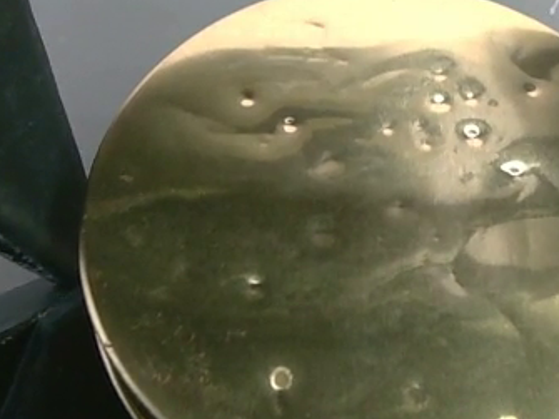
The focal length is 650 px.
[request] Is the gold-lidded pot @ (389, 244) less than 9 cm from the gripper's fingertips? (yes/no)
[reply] yes
